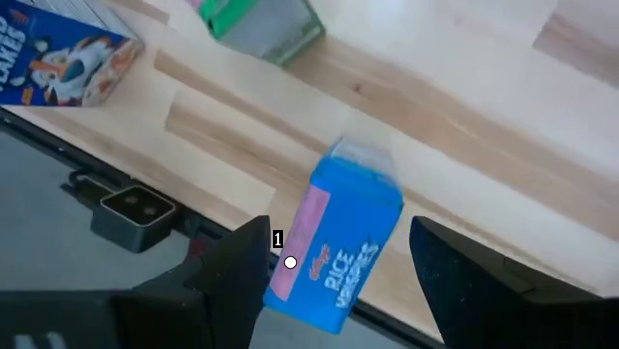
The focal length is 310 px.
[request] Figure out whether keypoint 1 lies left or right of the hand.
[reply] left
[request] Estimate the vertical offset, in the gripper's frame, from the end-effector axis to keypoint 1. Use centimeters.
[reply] down: 2.8
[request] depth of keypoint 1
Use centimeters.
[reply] 13.7
